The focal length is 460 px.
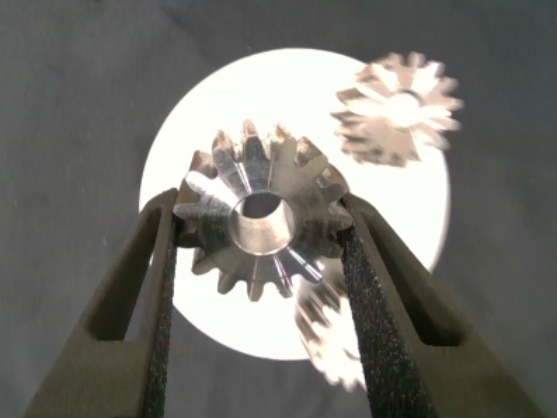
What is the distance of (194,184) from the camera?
0.343 ft

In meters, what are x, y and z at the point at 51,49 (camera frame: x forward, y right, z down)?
(0.179, -0.094, -0.066)

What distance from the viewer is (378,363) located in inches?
3.65

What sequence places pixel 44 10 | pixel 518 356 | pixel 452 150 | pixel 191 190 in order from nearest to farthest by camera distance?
1. pixel 191 190
2. pixel 44 10
3. pixel 452 150
4. pixel 518 356

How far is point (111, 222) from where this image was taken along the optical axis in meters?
0.194

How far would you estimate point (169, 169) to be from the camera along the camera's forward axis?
0.191 meters

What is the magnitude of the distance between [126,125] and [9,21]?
6.2cm

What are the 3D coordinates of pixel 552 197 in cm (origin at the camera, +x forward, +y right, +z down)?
(23.9, 13.1, -0.6)

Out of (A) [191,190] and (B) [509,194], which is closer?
(A) [191,190]

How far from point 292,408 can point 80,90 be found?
180 mm

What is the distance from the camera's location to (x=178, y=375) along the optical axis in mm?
211

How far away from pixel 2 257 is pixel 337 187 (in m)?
0.155

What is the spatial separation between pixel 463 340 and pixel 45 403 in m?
0.068

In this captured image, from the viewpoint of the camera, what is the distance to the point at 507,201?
234 mm

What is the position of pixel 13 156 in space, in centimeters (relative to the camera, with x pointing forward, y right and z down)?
(18.1, -11.3, -2.3)

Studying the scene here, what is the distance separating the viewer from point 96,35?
0.598ft

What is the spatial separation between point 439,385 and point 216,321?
14.4cm

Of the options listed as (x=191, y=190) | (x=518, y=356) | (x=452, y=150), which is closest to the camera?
(x=191, y=190)

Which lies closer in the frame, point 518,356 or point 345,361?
point 345,361

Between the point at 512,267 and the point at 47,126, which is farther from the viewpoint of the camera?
the point at 512,267

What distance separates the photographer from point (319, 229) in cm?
11.3

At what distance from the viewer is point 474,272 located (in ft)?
0.775

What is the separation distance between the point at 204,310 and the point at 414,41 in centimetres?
15.3
